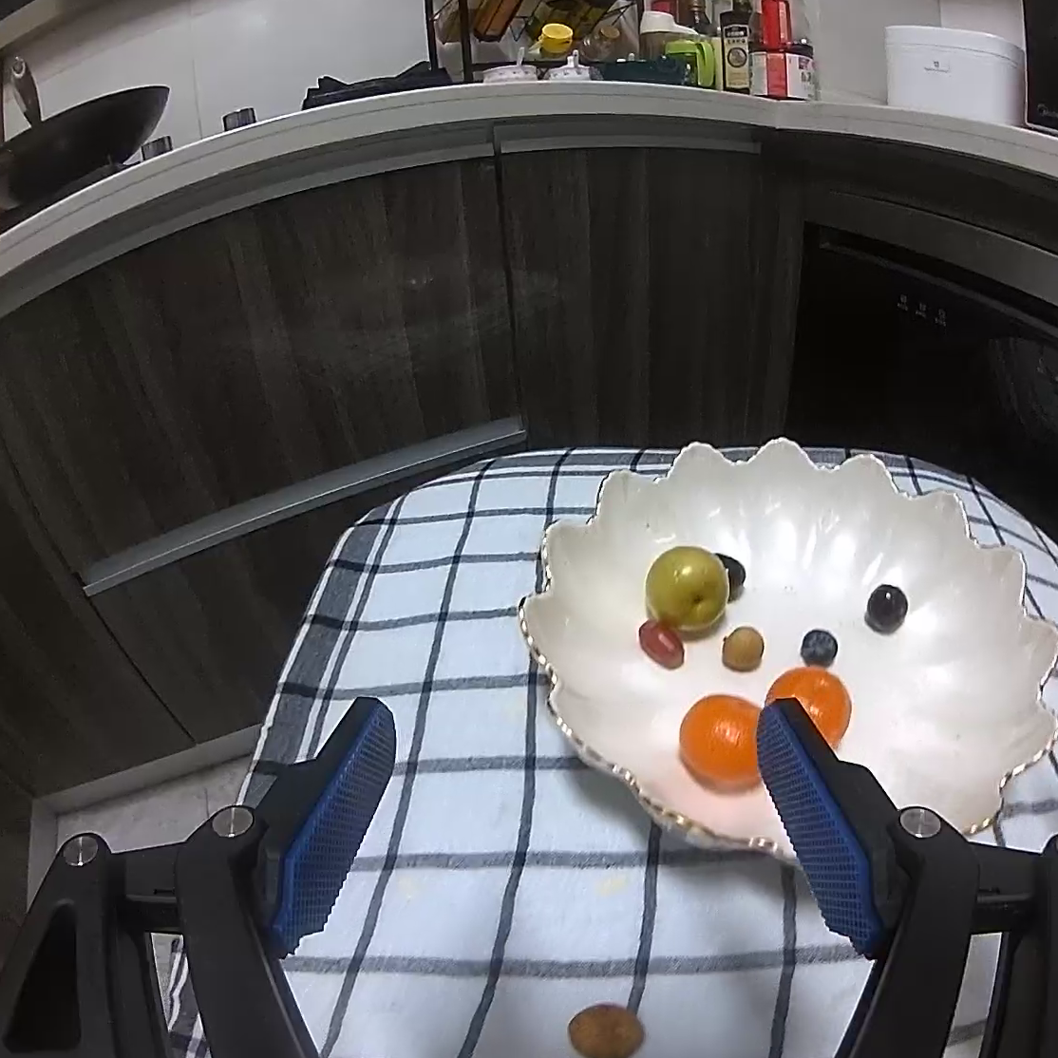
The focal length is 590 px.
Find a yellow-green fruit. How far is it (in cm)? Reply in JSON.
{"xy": [685, 581], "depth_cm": 31.4}
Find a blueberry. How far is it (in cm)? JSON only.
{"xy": [885, 608], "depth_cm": 31.7}
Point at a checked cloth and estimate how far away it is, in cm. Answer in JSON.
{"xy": [511, 895], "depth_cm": 22.7}
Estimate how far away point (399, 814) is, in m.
0.258
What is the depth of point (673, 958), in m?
0.200
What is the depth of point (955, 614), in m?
0.302
